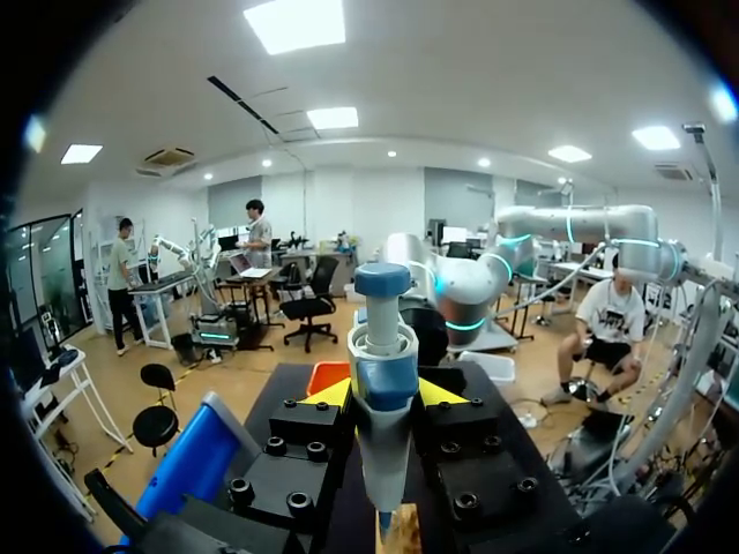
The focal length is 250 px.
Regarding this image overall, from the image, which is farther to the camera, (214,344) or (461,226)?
(461,226)

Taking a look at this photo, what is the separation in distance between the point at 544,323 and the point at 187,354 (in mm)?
4348

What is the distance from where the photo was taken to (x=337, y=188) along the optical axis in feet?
15.639

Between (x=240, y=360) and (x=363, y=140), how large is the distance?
11.126ft

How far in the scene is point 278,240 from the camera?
456.8 centimetres

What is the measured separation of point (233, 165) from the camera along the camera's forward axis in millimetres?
3554

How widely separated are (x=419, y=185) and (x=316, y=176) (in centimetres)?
223.3

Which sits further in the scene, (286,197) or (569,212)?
(286,197)

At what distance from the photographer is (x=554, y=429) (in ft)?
3.724

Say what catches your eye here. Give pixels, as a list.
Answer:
- pipette [383,391]

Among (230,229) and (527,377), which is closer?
(527,377)

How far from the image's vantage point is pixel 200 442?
0.166 m

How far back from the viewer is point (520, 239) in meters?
0.635

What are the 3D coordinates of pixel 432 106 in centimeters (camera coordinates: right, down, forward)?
(60.0, -212.6, 224.5)

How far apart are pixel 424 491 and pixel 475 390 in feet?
1.190

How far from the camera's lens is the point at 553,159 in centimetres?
330.0

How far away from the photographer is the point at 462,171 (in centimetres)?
500.8

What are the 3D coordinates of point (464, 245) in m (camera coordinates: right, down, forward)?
(1.589, -0.820, 4.425)
